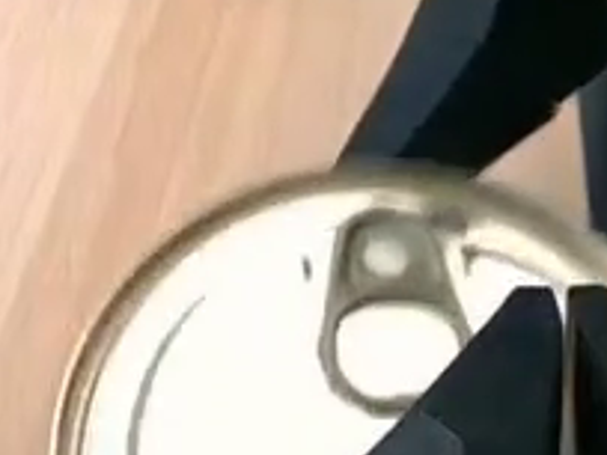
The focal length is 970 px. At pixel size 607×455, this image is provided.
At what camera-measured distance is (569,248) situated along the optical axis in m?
0.134

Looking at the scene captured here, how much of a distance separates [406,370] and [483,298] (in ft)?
0.049

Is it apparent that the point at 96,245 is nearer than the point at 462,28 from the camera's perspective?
No

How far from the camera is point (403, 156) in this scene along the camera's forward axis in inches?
5.96

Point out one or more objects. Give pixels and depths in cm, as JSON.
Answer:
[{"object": "gold-topped tin", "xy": [334, 385], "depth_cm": 12.7}]

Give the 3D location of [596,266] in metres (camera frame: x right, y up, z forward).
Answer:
(0.042, -0.006, 0.133)

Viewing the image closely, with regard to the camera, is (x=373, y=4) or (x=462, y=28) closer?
(x=462, y=28)

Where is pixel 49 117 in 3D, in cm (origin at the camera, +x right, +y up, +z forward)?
(-5.1, 2.3, 20.7)

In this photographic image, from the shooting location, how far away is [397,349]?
0.424ft

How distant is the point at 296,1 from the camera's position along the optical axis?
24.0cm

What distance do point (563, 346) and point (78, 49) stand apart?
0.526 ft

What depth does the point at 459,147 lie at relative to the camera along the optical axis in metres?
0.158

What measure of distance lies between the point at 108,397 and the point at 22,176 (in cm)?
8.2

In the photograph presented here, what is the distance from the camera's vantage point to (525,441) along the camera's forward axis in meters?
0.067

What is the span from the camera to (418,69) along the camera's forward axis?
0.148m

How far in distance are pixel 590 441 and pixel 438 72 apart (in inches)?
2.87

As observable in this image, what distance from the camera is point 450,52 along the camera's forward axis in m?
0.144

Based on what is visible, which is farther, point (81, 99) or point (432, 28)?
point (81, 99)
